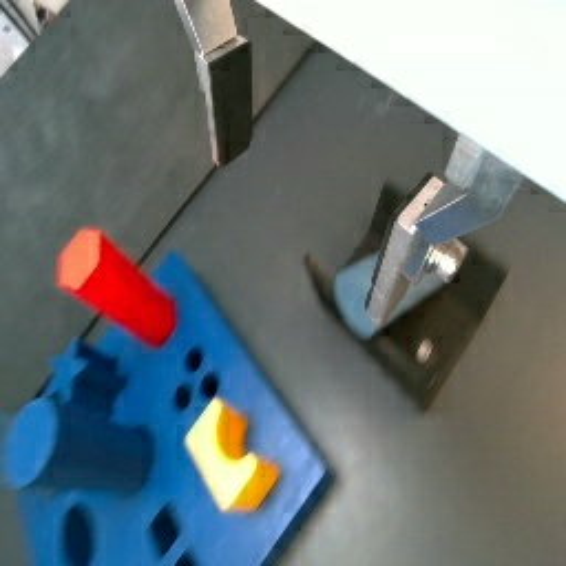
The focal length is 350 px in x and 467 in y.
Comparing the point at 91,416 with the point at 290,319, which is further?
the point at 290,319

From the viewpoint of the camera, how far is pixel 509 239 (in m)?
0.32

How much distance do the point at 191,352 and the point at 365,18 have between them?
0.929ft

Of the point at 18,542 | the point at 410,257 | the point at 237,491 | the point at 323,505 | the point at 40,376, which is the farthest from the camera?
the point at 40,376

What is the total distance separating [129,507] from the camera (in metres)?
0.29

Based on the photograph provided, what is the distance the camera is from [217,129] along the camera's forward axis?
136 millimetres

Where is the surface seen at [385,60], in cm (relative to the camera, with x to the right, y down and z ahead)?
(2.4, -3.7, 7.6)

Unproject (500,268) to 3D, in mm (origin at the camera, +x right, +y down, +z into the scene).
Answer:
(179, -10, 273)

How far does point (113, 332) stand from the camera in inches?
14.08

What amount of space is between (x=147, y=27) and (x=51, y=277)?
0.826 feet

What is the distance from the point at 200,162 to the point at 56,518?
0.32 metres

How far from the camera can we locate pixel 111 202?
42.3 cm

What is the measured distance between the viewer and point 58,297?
1.373 ft

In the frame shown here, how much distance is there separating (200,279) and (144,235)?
0.09 metres

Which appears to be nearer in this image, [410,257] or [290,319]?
[410,257]

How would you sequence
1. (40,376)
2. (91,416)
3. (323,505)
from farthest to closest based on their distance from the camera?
(40,376), (323,505), (91,416)

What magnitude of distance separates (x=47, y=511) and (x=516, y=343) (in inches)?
16.76

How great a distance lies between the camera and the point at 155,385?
321 millimetres

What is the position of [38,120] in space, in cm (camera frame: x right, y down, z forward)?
(-27.0, -14.1, 38.9)

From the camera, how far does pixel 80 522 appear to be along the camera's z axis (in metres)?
0.32

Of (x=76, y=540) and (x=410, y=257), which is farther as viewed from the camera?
(x=76, y=540)

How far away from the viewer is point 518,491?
0.25m
